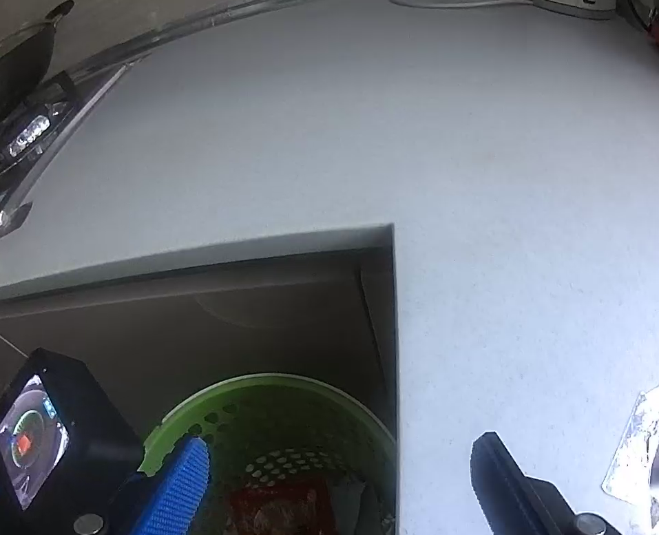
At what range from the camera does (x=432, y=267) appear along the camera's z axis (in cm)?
21.1

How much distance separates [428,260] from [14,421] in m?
0.218

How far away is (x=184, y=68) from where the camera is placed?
51.9cm

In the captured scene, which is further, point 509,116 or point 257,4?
point 257,4

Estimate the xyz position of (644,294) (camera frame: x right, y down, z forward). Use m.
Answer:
(0.160, 0.007, 0.174)

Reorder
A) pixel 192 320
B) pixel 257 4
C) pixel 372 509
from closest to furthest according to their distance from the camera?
pixel 192 320 < pixel 372 509 < pixel 257 4

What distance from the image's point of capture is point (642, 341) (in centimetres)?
15.9

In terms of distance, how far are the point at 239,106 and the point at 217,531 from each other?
46.7 centimetres

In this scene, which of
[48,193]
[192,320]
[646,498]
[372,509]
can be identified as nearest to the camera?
[646,498]

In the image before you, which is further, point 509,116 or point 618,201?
point 509,116

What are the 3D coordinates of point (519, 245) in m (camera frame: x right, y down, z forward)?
(0.100, -0.014, 0.209)

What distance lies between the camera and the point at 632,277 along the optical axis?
18.2cm

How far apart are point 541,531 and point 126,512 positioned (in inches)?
3.46

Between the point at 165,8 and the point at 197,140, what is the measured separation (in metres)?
0.505

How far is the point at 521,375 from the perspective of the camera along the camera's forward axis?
165 mm

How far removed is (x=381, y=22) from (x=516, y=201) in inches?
14.69

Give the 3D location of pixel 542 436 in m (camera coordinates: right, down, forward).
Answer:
(0.086, 0.065, 0.145)

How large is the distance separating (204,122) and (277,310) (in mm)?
197

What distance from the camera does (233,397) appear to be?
14.67 inches

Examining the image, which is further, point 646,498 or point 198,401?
point 198,401

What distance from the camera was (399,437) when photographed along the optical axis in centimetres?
16.0

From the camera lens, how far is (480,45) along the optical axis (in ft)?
1.264

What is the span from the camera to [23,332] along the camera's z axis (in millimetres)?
381
